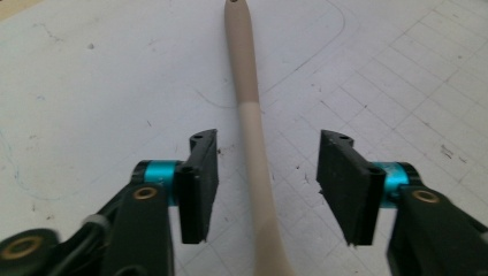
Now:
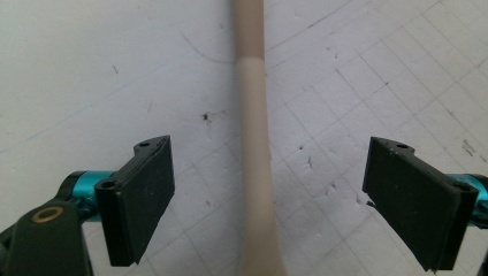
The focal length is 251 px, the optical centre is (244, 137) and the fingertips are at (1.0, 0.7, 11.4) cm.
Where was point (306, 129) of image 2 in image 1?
[300, 152]
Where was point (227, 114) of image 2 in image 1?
[235, 147]
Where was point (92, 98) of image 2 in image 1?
[134, 147]
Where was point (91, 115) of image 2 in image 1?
[134, 160]
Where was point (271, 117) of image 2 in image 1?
[270, 146]
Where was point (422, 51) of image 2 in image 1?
[394, 75]
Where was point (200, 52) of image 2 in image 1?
[211, 102]
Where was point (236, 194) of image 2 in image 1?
[248, 210]
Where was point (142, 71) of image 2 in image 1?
[168, 122]
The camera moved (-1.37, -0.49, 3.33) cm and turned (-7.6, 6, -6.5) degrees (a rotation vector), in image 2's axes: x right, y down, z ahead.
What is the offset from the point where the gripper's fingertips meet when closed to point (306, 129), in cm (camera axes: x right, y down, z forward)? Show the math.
Match in image 1: (300, 152)
Lens distortion: small
Corrected for the turn = (300, 152) rotated by (7.6, -6, 6.5) degrees = (273, 123)
Shift in x = 273 - 306 = -33 px
Pixels from centre = 273 - 244 = 29 px
Depth = (focal length * move right - pixels from centre * move ahead) / shift = (251 * (-1.37) - 29 * 3.33) / (-33) = (-343.87 - 96.57) / (-33) = -440.44 / (-33) = 13.3 cm
Right of the camera = (x - centre x) * depth / focal length = (306 - 244) * 13.3 / 251 = 3.3 cm
Down from the camera = (y - centre y) * depth / focal length = (129 - 137) * 13.3 / 251 = -0.4 cm
Offset = (right, down, depth) - fingertips = (3.3, -0.4, 13.3) - (1.0, 0.7, 11.4) = (2.3, -1.1, 1.9) cm
Between the fingers? no
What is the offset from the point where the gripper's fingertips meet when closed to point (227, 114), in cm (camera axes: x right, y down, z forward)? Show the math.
Match in image 1: (235, 147)
Lens distortion: small
Corrected for the turn = (235, 147) rotated by (7.6, -6, 6.5) degrees = (209, 111)
Shift in x = 209 - 227 = -18 px
Pixels from centre = 209 - 244 = -35 px
Depth = (focal length * move right - pixels from centre * move ahead) / shift = (251 * (-1.37) - (-35) * 3.33) / (-18) = (-343.87 - (-116.55)) / (-18) = -227.32 / (-18) = 12.6 cm
Right of the camera = (x - centre x) * depth / focal length = (227 - 244) * 12.6 / 251 = -0.9 cm
Down from the camera = (y - centre y) * depth / focal length = (114 - 137) * 12.6 / 251 = -1.2 cm
Offset = (right, down, depth) - fingertips = (-0.9, -1.2, 12.6) - (1.0, 0.7, 11.4) = (-1.9, -1.9, 1.2) cm
Between the fingers? no
